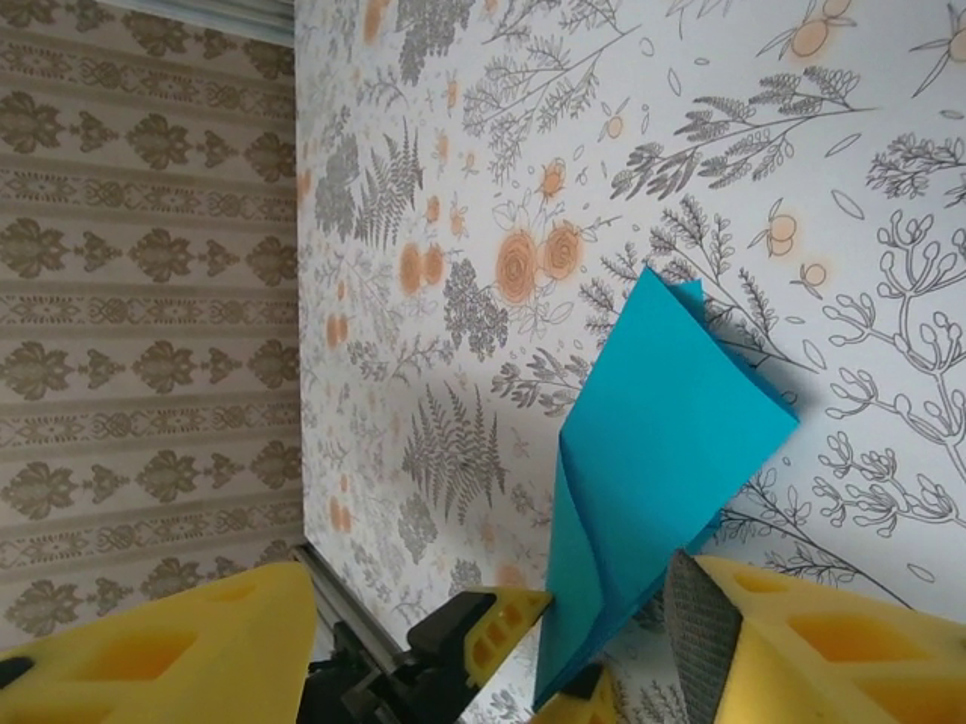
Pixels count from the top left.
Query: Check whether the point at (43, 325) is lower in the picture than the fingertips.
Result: no
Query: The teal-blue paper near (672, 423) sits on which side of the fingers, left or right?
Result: right
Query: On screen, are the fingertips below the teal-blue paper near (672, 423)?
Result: yes
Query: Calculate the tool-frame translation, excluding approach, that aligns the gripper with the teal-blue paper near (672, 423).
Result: 7.2 centimetres to the right, 4.7 centimetres down
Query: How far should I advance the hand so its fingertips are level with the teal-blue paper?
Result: ~12.8 centimetres
